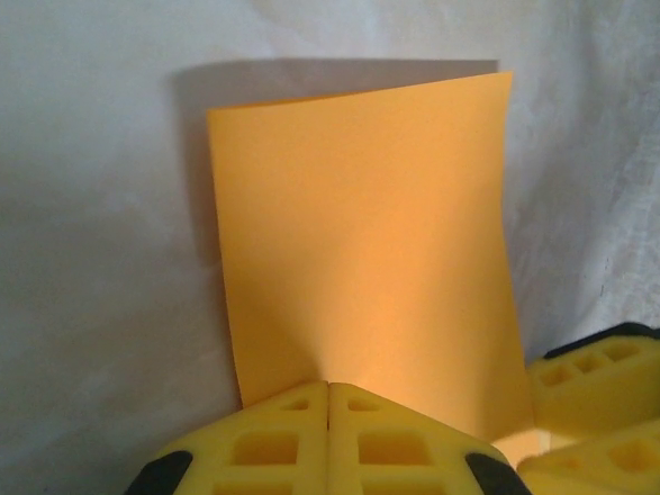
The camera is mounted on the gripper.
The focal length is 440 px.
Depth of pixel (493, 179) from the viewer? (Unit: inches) 5.1 in
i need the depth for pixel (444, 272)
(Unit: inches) 4.8 in
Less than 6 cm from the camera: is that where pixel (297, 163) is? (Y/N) N
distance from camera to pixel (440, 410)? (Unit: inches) 5.2 in
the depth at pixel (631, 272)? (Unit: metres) 0.272 m
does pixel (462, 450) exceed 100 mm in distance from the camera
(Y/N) N
